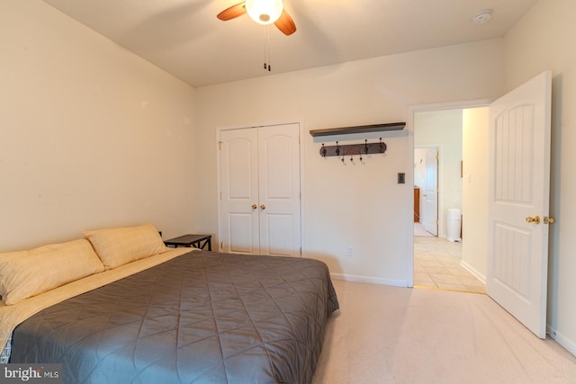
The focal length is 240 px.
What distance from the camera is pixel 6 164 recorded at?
1.78 m

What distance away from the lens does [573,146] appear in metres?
1.76

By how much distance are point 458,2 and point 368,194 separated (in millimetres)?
1961

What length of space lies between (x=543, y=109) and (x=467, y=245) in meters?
2.24

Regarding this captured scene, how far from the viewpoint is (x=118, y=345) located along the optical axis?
1077mm

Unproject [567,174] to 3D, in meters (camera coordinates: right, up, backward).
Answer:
(2.11, 0.13, -1.82)

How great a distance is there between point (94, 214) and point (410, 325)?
313cm

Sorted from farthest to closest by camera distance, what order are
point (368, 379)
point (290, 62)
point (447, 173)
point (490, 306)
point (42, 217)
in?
1. point (447, 173)
2. point (290, 62)
3. point (490, 306)
4. point (42, 217)
5. point (368, 379)

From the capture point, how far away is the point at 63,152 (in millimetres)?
2123

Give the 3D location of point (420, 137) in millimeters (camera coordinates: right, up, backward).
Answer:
(2977, 1231, -5395)

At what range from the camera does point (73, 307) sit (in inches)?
54.9

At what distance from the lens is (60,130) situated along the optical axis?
6.89 ft

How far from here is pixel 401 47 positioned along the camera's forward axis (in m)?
2.72

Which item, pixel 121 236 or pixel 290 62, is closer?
pixel 121 236

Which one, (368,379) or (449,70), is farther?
(449,70)

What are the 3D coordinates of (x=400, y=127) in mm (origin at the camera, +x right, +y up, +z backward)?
(1292, 741, -2752)

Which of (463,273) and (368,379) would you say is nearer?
(368,379)

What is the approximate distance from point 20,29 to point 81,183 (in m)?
1.25

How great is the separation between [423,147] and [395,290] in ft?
12.6

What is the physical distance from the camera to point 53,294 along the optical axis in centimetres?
154

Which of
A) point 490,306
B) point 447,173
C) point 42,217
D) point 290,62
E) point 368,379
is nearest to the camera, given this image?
point 368,379

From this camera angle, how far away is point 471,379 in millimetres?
1522

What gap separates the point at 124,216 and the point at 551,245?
398 cm
